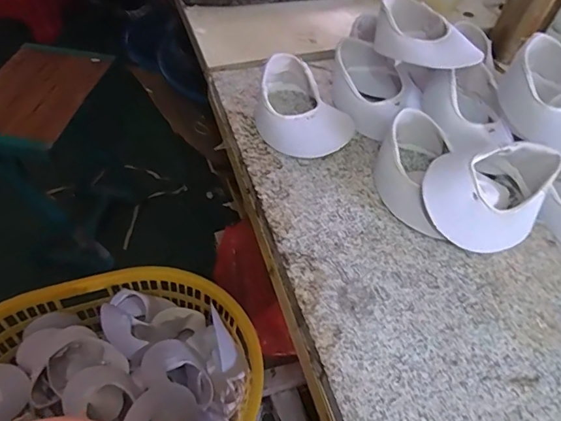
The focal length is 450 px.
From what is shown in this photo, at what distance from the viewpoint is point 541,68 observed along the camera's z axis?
0.554m

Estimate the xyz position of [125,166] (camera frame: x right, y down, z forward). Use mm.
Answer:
(-540, -153, 1576)

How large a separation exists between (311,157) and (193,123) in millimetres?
860

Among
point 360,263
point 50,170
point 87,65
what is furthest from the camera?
point 50,170

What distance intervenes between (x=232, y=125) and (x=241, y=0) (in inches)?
13.52

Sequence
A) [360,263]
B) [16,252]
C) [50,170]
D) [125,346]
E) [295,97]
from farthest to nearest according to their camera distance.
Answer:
[50,170] → [16,252] → [125,346] → [295,97] → [360,263]

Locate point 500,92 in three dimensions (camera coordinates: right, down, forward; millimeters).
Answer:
(267, -143, 552)

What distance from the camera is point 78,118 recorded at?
4.979 feet

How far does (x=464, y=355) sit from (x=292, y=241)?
0.188m

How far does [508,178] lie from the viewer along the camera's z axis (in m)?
0.542

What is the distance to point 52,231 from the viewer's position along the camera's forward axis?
1374 mm

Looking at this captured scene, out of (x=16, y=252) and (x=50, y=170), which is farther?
(x=50, y=170)

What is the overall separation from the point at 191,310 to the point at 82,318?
0.802 ft

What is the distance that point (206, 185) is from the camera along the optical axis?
1.551 meters

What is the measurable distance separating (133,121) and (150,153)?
0.120 meters

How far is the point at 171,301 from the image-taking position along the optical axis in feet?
3.383

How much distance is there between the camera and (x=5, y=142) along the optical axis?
91.8 cm

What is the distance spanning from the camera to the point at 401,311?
419mm

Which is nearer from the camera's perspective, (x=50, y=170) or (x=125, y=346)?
(x=125, y=346)

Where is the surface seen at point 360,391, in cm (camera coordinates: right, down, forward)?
(6.5, 14.7, 36.8)

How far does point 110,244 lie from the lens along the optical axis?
4.784 ft

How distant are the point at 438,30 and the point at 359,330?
1.323ft

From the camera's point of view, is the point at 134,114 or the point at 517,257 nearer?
the point at 517,257
